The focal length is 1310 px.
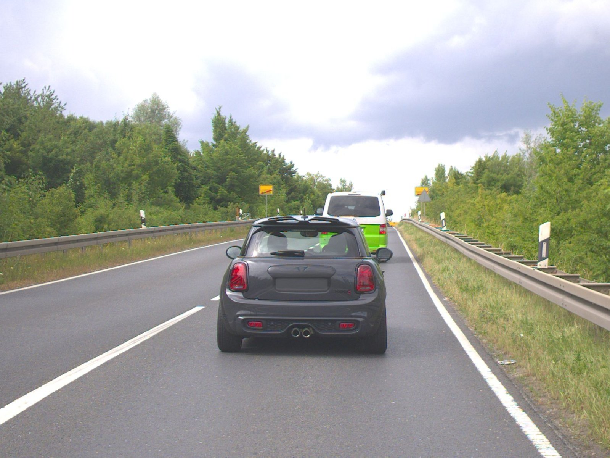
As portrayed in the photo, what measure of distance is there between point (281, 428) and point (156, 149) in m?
53.3

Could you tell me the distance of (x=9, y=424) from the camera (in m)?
8.97

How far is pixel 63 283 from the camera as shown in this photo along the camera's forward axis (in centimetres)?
2492

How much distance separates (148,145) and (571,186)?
34670mm

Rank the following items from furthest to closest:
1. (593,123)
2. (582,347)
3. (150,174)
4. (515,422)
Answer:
(150,174), (593,123), (582,347), (515,422)

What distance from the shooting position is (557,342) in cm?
1304

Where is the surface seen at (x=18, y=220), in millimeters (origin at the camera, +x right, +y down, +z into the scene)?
(-6769, -196, 30984)

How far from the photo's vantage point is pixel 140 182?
204ft

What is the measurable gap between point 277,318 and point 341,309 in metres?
0.62

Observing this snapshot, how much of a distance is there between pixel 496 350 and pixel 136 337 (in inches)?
161

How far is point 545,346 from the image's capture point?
41.7 ft

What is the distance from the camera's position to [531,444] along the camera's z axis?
8613 mm

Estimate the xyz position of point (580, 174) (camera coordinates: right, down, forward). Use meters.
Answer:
(6.45, -1.27, 30.51)

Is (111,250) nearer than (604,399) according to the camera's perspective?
No

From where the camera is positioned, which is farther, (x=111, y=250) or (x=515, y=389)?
(x=111, y=250)

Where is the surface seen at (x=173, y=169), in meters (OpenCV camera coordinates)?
(-6.33, -2.83, 62.88)

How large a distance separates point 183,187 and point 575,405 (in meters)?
57.7

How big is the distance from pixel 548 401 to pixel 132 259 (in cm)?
2351

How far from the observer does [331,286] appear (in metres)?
12.7

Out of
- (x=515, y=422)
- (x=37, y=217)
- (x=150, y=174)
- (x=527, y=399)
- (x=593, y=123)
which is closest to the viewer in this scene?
(x=515, y=422)

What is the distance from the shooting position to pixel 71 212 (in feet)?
126

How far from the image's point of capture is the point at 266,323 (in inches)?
499
